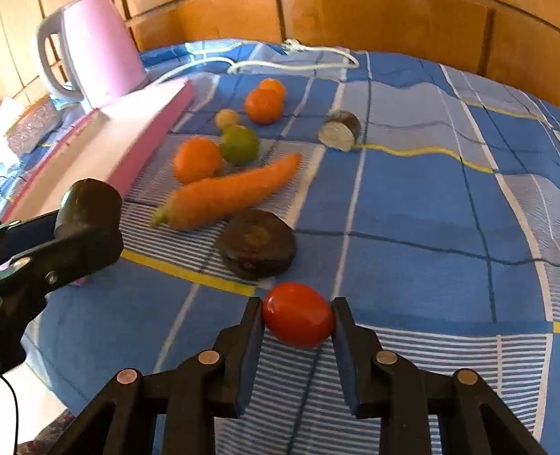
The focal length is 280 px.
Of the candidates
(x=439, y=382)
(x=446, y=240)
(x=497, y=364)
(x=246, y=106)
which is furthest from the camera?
(x=246, y=106)

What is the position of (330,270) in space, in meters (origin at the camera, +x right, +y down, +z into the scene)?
(0.027, 0.024, 0.148)

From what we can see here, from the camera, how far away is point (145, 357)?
5.00 inches

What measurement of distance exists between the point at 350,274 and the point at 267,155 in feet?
0.438

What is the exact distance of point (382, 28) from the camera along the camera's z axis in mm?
375

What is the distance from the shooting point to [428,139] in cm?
22.3

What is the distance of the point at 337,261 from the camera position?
0.497 feet

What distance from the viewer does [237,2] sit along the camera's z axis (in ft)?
1.313

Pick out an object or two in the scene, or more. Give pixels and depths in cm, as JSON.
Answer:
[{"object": "small tan fruit", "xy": [227, 118], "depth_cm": 25.6}, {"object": "red tomato", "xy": [300, 315], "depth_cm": 10.2}, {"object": "pink kettle", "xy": [97, 49], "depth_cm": 31.7}, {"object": "carrot", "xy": [231, 192], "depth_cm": 17.8}]

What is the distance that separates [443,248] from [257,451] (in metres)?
0.150

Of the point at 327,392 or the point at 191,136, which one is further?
the point at 191,136

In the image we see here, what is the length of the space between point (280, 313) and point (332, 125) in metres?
0.167

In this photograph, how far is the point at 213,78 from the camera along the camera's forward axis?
1.147 ft

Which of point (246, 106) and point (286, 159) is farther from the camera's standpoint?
point (246, 106)

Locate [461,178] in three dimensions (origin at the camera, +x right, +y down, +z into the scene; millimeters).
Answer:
(148, -41, 187)

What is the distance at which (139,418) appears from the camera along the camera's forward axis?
0.178 ft

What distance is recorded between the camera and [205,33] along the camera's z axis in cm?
46.4

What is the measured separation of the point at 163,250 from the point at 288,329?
0.111 m
